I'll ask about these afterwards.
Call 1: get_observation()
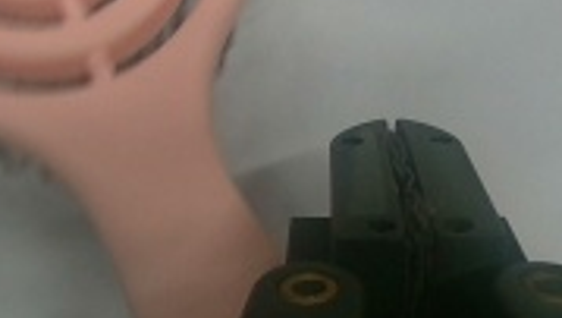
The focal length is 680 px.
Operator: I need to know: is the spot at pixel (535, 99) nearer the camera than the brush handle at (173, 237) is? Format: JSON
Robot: {"answer": false}
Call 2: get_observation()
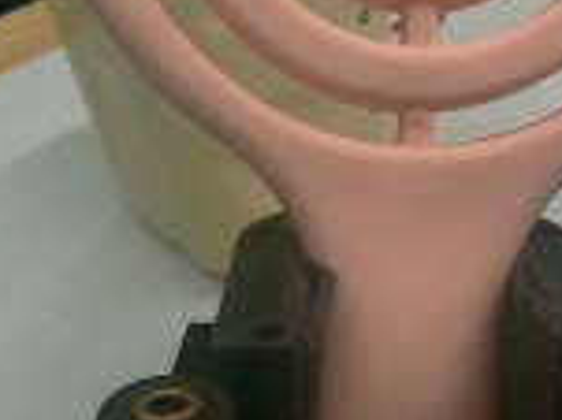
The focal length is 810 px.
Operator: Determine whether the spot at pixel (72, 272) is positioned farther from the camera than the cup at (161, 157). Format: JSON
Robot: {"answer": true}
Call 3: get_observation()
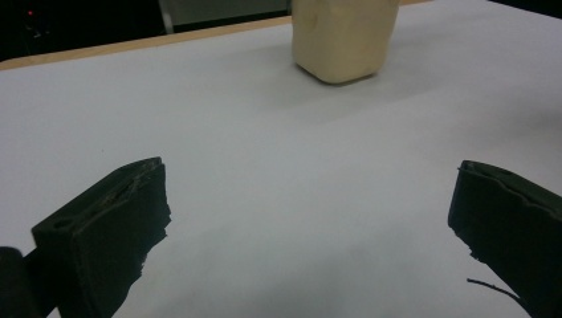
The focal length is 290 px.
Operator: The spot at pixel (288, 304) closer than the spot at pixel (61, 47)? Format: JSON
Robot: {"answer": true}
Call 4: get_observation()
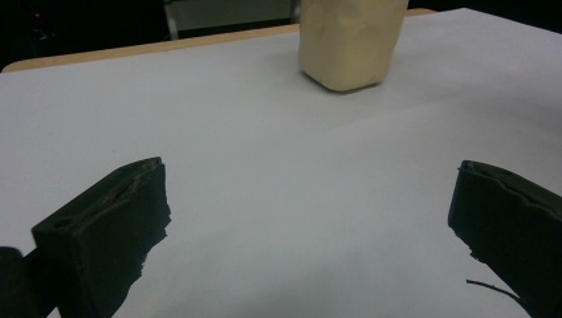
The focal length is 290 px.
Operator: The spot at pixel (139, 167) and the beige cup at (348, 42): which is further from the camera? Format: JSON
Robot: {"answer": "beige cup at (348, 42)"}
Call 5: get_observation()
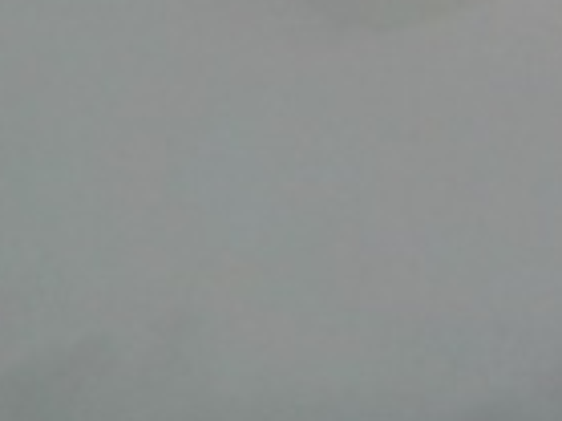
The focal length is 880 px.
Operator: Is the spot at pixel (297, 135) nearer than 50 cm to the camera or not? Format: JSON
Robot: {"answer": true}
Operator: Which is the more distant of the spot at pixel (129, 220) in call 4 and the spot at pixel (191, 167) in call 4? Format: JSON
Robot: {"answer": "spot at pixel (191, 167) in call 4"}
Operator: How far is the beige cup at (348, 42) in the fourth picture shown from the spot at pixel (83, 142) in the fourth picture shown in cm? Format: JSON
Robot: {"answer_cm": 24.3}
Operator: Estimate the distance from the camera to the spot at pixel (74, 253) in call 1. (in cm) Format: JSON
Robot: {"answer_cm": 11.6}
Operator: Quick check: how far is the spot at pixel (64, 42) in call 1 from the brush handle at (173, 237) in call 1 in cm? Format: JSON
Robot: {"answer_cm": 2.9}
